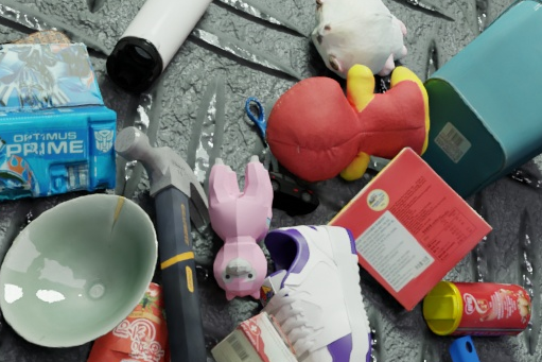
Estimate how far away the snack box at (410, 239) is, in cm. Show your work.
Opposite edges: (363, 187), (449, 272)
Actual span ≈ 14.7 cm
Span in pixels = sqrt((449 - 363)^2 + (272 - 187)^2) = 121 px
Focal length ≈ 970 px
Distance from the camera = focal length * actual span / span in pixels = 970 * 14.7 / 121 = 117.8 cm
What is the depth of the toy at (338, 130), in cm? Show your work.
Opposite edges: (268, 144), (428, 99)
Actual span ≈ 20.6 cm
Span in pixels = sqrt((428 - 268)^2 + (144 - 99)^2) = 166 px
Distance from the camera = focal length * actual span / span in pixels = 970 * 20.6 / 166 = 120.4 cm
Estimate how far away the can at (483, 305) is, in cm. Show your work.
Opposite edges: (422, 308), (532, 309)
Actual span ≈ 13.7 cm
Span in pixels = sqrt((532 - 422)^2 + (309 - 308)^2) = 110 px
Distance from the camera = focal length * actual span / span in pixels = 970 * 13.7 / 110 = 120.8 cm
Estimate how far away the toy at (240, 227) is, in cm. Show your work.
Opposite edges: (254, 155), (254, 299)
Actual span ≈ 16.0 cm
Span in pixels = 299 - 155 = 144 px
Distance from the camera = focal length * actual span / span in pixels = 970 * 16.0 / 144 = 107.8 cm
